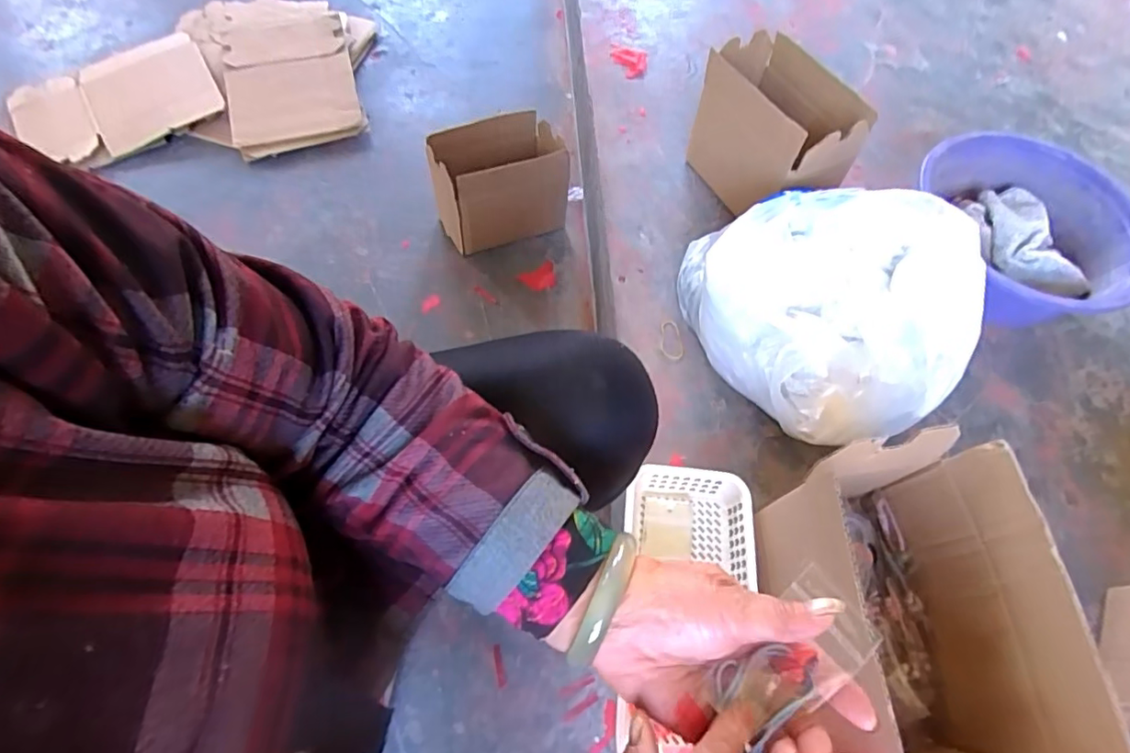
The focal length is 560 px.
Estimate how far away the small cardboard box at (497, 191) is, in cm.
96.1
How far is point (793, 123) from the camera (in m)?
0.70
